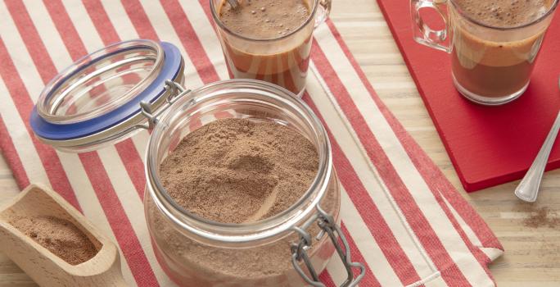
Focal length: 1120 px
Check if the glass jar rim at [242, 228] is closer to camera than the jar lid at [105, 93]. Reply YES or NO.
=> YES
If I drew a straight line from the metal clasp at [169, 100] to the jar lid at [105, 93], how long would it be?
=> 8.0 centimetres
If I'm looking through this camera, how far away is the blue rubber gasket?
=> 67.4 centimetres
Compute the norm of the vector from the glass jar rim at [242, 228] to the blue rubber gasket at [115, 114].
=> 12.7 centimetres
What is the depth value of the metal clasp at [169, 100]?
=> 67.8 centimetres
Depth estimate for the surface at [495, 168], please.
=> 71.2 centimetres
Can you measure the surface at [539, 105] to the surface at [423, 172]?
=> 9.2 centimetres
